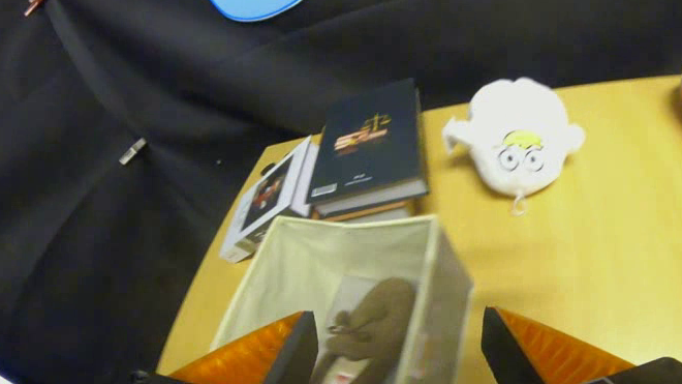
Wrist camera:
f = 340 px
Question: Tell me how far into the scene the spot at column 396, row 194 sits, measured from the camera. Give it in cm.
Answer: ~41.0 cm

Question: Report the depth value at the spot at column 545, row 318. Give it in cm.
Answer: ~29.8 cm

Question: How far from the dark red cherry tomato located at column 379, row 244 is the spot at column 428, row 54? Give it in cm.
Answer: Not in this picture

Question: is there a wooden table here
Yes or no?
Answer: Yes

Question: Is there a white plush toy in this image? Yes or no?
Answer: Yes

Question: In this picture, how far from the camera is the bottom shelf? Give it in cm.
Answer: No bottom shelf visible

